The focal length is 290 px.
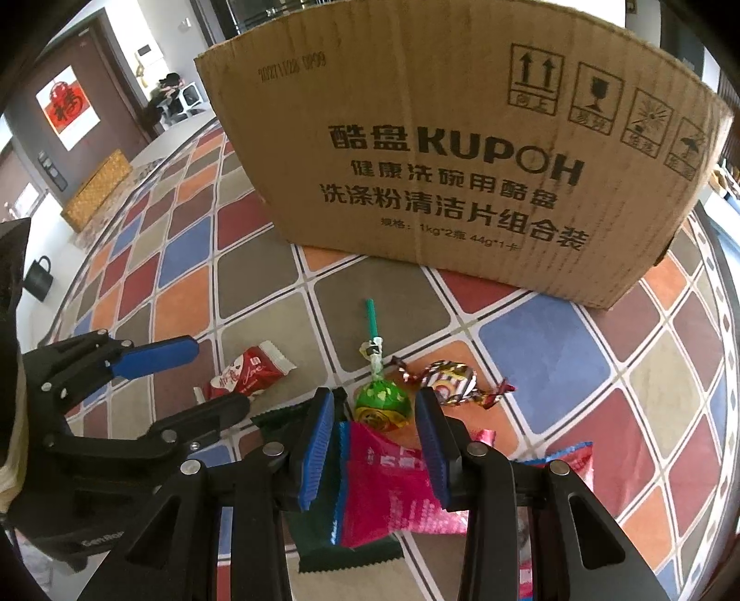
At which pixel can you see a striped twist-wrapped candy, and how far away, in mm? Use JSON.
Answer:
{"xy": [451, 380], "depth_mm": 122}

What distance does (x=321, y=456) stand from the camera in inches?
3.49

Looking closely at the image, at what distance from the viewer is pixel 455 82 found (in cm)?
6.6

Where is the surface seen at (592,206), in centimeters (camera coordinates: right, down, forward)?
(8.7, -4.5, 8.3)

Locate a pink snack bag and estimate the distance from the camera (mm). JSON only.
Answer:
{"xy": [393, 490], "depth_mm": 96}

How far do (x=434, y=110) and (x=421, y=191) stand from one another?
0.041 m

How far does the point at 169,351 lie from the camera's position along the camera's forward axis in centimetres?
13.6

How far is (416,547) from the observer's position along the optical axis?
0.103 metres

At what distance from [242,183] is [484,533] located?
1.127 ft

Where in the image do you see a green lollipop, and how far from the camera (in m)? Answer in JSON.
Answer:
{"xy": [383, 401], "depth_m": 0.120}

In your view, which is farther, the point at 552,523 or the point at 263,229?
the point at 263,229

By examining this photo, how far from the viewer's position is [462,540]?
0.330 feet

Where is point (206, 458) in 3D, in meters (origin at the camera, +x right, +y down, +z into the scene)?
(-0.103, 0.086, 0.138)

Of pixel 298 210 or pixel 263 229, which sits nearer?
pixel 298 210

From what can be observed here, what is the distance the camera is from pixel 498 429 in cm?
12.3

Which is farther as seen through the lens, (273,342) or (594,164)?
(273,342)

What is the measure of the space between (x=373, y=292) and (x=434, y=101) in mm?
115

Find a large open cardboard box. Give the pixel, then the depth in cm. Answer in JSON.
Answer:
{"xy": [463, 153], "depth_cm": 9.1}

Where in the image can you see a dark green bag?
[319,499]

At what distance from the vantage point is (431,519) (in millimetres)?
91

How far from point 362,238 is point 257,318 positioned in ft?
0.280

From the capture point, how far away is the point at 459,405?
0.404ft
